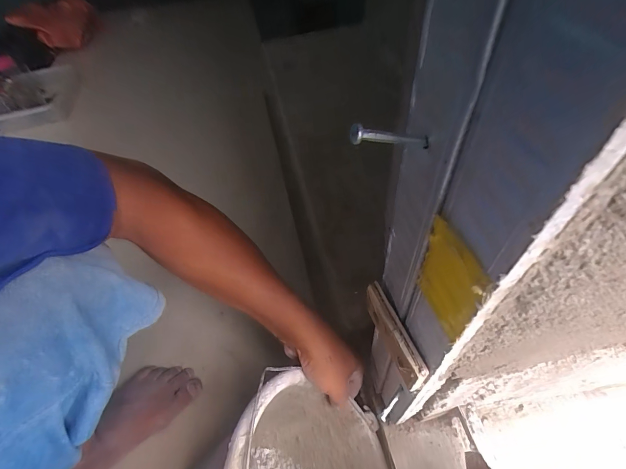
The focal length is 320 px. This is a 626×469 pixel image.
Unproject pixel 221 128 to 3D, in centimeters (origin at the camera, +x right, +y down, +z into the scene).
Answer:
(-42.3, -48.8, 147.0)

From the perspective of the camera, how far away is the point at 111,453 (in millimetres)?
424

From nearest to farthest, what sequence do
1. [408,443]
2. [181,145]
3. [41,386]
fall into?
[41,386], [408,443], [181,145]

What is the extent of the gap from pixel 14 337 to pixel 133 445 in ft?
1.104

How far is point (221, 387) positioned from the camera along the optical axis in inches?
20.05

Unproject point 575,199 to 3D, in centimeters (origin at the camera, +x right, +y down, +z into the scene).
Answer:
(5.8, -0.8, 7.0)

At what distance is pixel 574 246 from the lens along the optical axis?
3.53 inches

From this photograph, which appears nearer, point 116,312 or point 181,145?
point 116,312

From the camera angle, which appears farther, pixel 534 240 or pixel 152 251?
pixel 152 251

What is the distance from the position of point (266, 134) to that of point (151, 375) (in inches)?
39.33

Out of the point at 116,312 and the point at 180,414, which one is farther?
the point at 180,414

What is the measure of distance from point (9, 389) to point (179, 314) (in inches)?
14.98

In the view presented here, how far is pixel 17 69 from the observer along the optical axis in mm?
1120

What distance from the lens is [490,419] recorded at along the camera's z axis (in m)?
0.373

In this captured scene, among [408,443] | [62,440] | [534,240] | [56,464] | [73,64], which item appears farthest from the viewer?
[73,64]

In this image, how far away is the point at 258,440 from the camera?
39.7cm

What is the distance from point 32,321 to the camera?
20.7cm

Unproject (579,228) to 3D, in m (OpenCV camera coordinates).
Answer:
(0.070, -0.002, 0.084)

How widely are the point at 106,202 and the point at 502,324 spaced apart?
0.268 m

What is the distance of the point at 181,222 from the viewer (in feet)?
0.954

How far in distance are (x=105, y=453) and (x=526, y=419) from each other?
0.528m

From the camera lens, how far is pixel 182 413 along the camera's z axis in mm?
483

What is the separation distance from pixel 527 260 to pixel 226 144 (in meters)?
1.582
